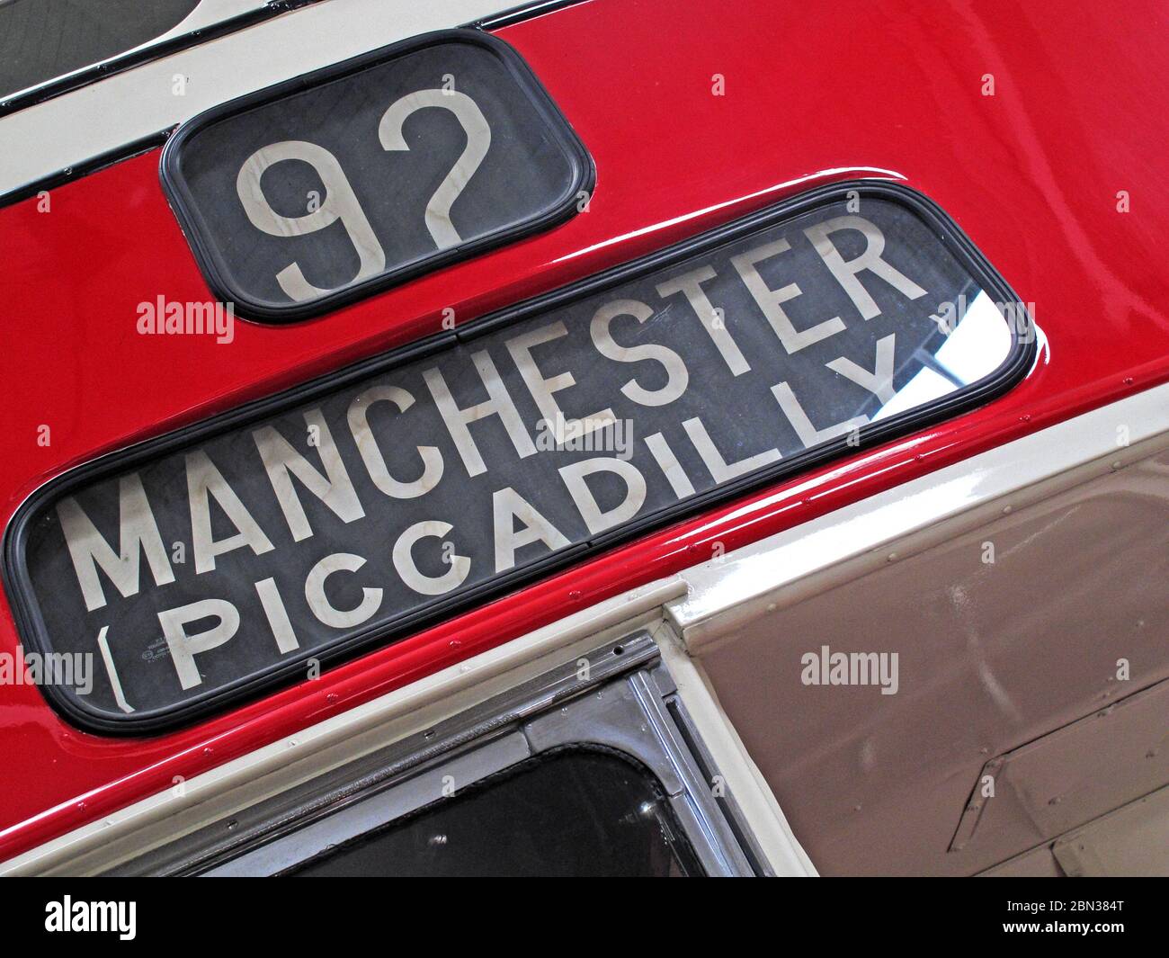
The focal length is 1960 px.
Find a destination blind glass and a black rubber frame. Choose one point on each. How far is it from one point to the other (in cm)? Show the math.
Destination blind glass: pixel (504, 454), depth ≈ 172.9 cm
Black rubber frame: pixel (408, 269), depth ≈ 179.6 cm
Gap across the image ≈ 19.3 cm
Depth gap = 179.6 − 172.9 = 6.7 cm
Total distance = √(gap across the image² + depth gap²) = √(19.3² + 6.7²) = 20.4 cm
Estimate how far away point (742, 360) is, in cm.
177.7
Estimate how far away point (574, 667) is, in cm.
164.1
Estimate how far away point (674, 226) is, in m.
1.82
